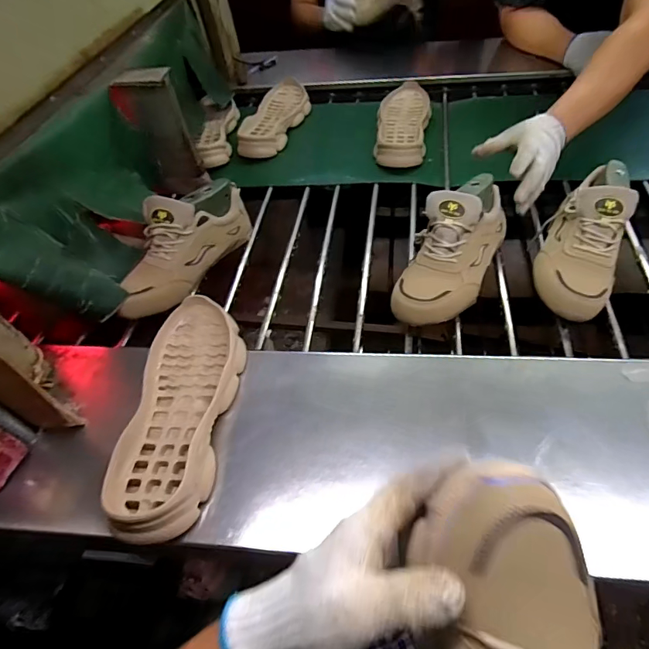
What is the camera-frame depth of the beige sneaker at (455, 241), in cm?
63.3
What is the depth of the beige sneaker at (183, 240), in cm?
70.4
